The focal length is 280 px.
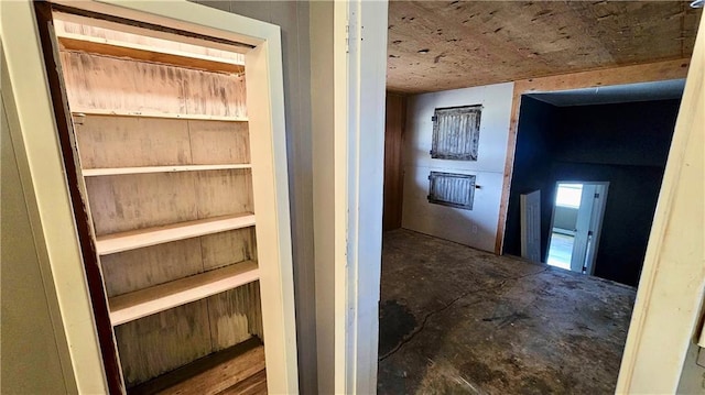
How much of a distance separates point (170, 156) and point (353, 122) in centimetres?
134

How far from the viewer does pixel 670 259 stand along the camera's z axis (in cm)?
43

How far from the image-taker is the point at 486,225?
399 centimetres

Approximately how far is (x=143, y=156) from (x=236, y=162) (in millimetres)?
533

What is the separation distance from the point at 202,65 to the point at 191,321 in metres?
1.72

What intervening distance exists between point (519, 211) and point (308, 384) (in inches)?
145

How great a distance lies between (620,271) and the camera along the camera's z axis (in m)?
4.53

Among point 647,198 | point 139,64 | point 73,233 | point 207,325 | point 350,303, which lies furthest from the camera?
point 647,198

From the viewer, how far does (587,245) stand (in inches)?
187

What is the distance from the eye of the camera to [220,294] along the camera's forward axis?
208 centimetres

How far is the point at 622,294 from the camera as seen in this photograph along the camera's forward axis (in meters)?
2.90

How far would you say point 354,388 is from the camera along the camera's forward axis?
1.26 m

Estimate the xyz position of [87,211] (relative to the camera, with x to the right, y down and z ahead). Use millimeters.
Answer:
(-876, 47, 937)

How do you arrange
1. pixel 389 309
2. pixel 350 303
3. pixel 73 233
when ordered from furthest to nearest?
1. pixel 389 309
2. pixel 350 303
3. pixel 73 233

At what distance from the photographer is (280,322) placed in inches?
50.3

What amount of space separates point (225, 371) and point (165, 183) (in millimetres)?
1345

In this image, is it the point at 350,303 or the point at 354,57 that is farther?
the point at 350,303

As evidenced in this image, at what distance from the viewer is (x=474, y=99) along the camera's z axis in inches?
156

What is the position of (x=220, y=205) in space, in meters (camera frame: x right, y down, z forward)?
(-0.93, 0.05, 2.01)

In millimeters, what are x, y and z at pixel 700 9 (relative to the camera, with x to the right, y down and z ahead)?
(1816, -984, 1480)

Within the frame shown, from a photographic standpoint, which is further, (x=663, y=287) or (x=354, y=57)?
(x=354, y=57)

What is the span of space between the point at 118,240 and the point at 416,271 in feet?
9.43
